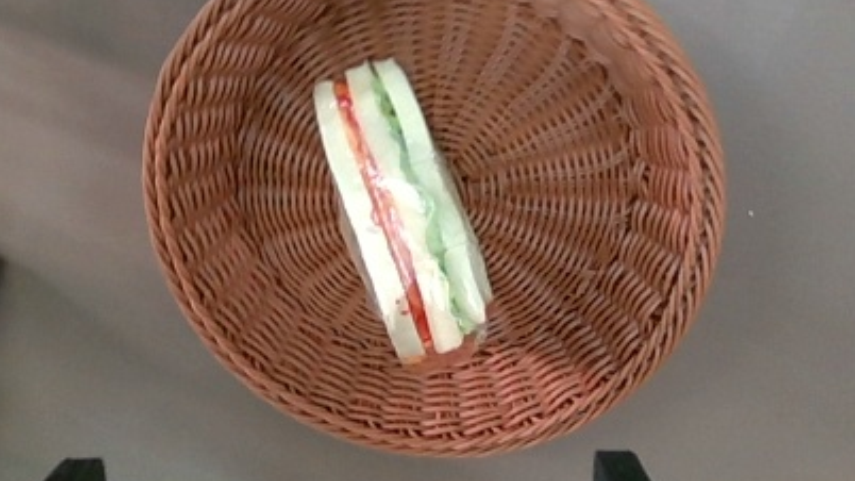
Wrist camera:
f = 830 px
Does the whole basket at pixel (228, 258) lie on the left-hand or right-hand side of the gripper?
Looks like left.
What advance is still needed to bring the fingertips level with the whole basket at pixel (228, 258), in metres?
Close to 0.301 metres.
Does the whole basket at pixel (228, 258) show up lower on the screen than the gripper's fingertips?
No.
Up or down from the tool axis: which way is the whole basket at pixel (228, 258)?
It's down in the gripper's frame.
